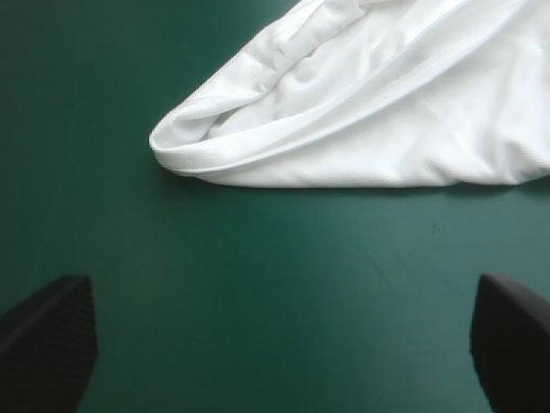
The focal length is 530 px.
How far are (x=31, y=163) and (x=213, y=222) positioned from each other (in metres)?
0.133

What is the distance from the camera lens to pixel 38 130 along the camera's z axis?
343 millimetres

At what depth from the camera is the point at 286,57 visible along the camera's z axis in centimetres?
32.2

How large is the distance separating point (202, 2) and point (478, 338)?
1.071 ft

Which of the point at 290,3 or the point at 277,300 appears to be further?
the point at 290,3

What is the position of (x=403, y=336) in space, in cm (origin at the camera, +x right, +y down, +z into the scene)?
(5.4, 5.5, 22.8)

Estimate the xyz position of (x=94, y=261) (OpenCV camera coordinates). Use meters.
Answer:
(-0.094, 0.028, 0.282)

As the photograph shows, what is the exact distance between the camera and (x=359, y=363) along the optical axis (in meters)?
0.227

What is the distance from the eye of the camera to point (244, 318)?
24.8 cm

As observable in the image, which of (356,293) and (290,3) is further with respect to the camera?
(290,3)

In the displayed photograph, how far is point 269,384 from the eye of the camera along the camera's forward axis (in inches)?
9.09

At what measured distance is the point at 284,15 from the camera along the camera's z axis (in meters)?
0.345

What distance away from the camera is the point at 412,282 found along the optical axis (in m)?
0.239

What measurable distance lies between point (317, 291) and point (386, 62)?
0.141m

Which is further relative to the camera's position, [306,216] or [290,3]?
[290,3]

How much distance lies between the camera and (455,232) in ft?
0.811

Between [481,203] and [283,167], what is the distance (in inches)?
3.93

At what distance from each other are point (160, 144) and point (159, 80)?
0.067 metres

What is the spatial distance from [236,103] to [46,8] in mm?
211

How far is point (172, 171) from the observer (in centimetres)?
30.2

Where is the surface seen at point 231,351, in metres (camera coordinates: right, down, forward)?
(-0.019, 0.064, 0.242)
